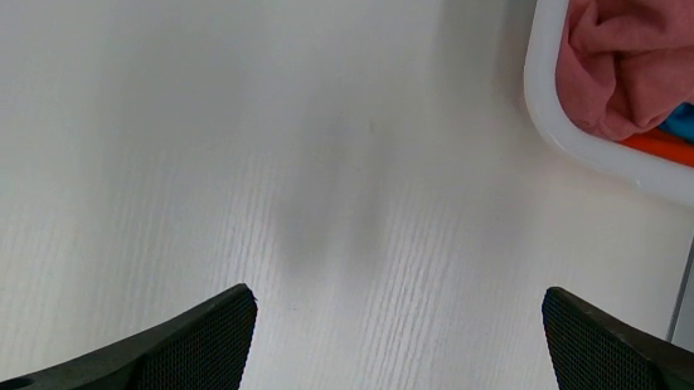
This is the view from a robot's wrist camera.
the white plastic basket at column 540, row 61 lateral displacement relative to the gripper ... right 0.06 m
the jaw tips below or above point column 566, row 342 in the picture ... above
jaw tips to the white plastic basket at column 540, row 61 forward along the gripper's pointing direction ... 0.11 m
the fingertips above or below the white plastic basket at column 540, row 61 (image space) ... below
